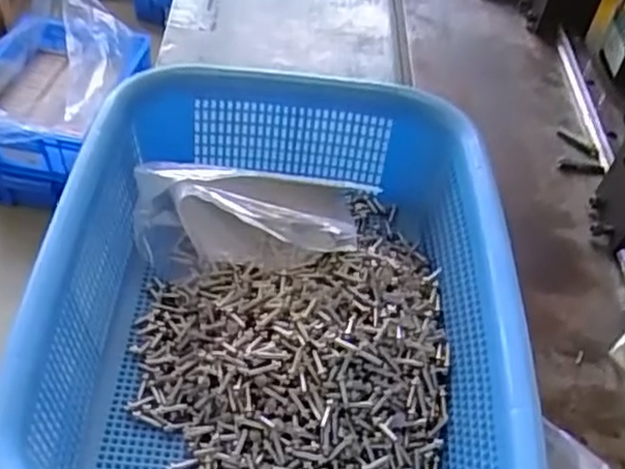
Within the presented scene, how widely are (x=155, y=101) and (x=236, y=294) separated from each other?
0.137 meters

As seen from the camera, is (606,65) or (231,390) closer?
(231,390)

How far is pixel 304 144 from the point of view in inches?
17.16

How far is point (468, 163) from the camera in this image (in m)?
0.379

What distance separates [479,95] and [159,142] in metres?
0.229

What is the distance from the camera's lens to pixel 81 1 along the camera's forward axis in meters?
1.550

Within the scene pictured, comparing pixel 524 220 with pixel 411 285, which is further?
pixel 524 220

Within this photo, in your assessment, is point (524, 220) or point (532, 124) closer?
point (524, 220)

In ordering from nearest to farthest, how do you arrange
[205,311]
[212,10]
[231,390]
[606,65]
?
[231,390]
[205,311]
[606,65]
[212,10]

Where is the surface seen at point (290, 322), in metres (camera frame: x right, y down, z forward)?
(-0.011, 0.043, 0.326)

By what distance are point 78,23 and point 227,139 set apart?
1217mm

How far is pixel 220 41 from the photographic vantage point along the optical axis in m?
0.593

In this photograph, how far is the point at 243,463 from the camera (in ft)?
0.974

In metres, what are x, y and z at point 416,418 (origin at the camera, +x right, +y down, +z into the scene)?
(0.049, 0.088, 0.321)

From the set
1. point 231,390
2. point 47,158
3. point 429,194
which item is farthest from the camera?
point 47,158

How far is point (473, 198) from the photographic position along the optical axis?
373mm

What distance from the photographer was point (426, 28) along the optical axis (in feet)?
1.893

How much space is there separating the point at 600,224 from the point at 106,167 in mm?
285

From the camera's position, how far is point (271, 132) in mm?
431

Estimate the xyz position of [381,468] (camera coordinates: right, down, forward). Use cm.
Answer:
(3.1, 10.6, 30.3)

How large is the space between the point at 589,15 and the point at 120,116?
1.216 feet

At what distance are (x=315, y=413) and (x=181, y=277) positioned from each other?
0.124 m

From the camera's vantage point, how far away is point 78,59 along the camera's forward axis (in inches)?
59.84
